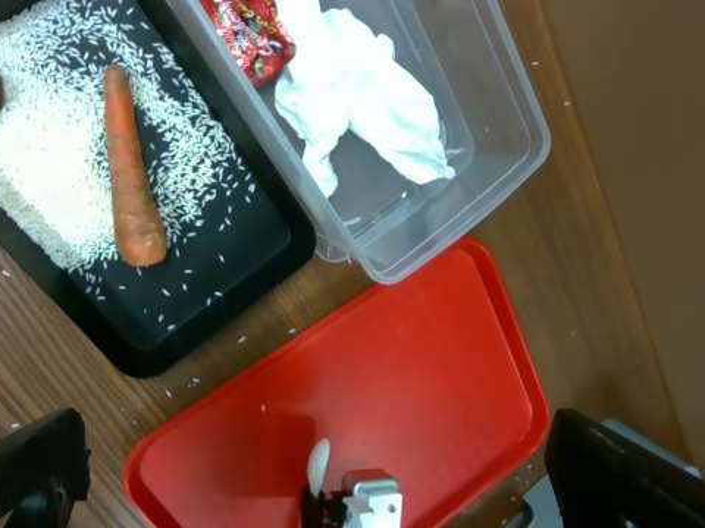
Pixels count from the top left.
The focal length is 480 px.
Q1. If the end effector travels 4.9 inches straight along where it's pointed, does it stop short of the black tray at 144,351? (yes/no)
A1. Yes

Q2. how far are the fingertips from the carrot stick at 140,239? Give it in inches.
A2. 11

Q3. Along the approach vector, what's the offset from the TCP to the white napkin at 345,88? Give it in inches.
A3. 13

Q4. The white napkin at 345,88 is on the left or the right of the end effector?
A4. right

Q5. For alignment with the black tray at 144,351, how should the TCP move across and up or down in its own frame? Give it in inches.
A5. left: 6 and down: 7

